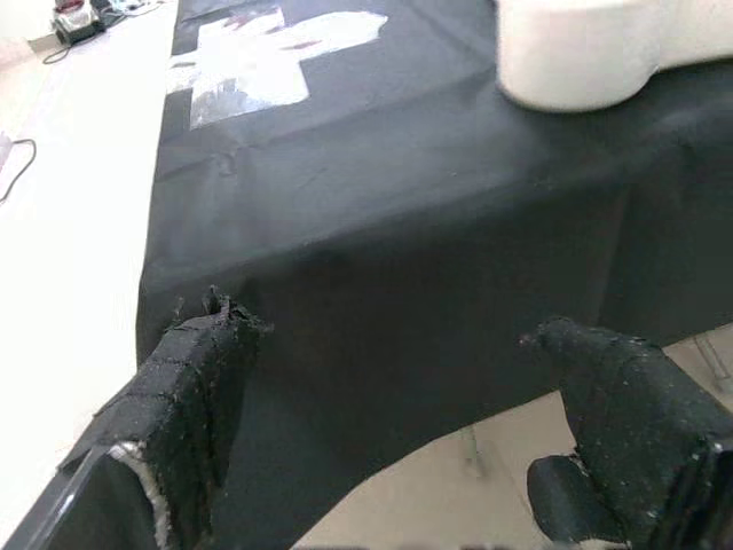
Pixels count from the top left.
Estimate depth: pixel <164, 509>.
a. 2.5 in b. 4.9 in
a
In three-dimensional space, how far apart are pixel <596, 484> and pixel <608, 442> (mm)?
10 mm
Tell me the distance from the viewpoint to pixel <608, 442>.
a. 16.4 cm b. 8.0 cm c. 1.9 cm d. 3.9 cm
b
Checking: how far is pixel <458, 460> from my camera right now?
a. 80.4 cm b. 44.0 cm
a
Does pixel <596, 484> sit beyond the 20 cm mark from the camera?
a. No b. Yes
a
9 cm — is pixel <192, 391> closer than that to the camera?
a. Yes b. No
a
